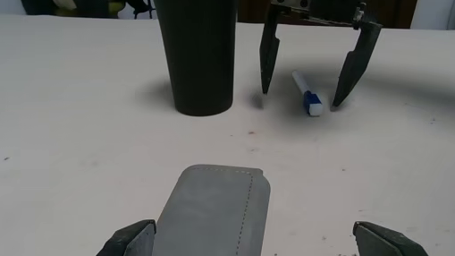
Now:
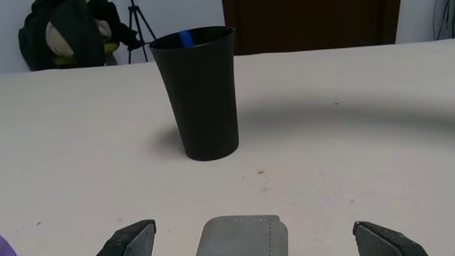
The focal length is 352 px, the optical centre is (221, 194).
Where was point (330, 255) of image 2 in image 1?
[312, 219]
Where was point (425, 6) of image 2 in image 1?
[442, 5]
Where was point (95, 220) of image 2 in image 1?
[67, 161]
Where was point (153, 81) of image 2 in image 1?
[152, 37]
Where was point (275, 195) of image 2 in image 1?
[263, 156]
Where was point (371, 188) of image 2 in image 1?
[365, 160]
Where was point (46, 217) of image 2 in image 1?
[15, 153]
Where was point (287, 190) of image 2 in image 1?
[276, 152]
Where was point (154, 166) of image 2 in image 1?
[139, 116]
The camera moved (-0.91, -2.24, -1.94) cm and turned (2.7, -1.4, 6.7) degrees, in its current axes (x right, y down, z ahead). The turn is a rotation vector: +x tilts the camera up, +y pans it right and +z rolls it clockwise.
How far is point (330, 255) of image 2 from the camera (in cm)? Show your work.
Same point in image 1: (312, 219)
Lens distortion: small
Without the rotation = (312, 219) rotated by (-2.7, 1.4, -6.7) degrees = (325, 224)
Parallax in y = 224 - 255 = -31 px
Pixels from centre = 224 - 194 = 30 px
Depth = (focal length * move down - pixels from centre * move ahead) / parallax = (352 * (-2.24) - 30 * (-1.94)) / (-31) = (-788.48 - (-58.2)) / (-31) = -730.28 / (-31) = 23.6 cm
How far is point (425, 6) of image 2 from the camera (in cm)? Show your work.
Same point in image 1: (442, 5)
Lens distortion: small
Without the rotation = (442, 5) rotated by (-2.7, 1.4, -6.7) degrees = (426, -1)
Parallax in y = -1 - 6 = -7 px, too small to triangulate
Depth by eye: about 165.9 cm
